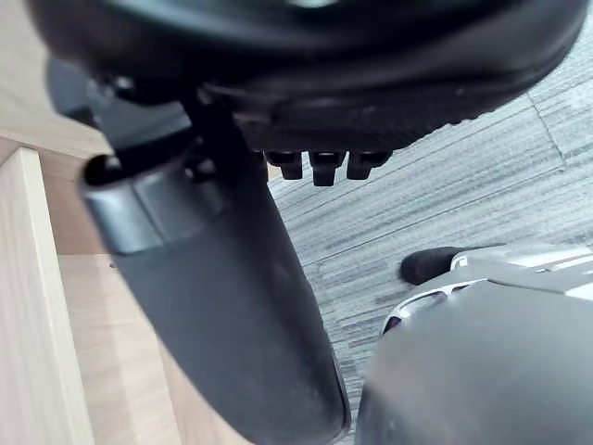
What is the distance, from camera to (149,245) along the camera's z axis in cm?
4.9

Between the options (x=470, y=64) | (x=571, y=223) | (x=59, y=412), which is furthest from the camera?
(x=571, y=223)

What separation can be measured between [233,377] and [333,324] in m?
0.603

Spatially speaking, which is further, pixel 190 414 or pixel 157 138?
pixel 190 414

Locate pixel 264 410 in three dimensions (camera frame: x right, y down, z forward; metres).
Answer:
(-0.010, 0.048, 0.073)

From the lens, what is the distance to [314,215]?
664 millimetres

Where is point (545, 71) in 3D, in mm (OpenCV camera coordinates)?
(48, -31, 55)

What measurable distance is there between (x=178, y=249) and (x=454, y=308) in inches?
4.32

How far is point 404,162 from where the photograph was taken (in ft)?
1.931

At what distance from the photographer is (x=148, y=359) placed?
68.5 centimetres

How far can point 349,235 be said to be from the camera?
628 mm

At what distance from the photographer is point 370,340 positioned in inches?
23.56

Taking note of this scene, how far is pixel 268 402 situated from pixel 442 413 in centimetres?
4.9

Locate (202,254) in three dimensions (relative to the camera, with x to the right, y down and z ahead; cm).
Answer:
(-1.9, 0.5, 5.2)

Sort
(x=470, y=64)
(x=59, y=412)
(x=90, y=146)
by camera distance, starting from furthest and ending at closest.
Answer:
(x=90, y=146) > (x=59, y=412) > (x=470, y=64)

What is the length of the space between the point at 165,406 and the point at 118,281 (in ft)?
1.076

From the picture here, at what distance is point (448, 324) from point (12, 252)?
42.0cm

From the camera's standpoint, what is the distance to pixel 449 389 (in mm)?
83

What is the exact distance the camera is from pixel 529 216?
0.499m

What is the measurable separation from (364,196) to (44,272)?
537mm

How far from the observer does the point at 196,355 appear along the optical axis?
0.062 m

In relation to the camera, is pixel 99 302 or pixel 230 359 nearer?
pixel 230 359

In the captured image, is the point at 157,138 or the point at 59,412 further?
the point at 59,412
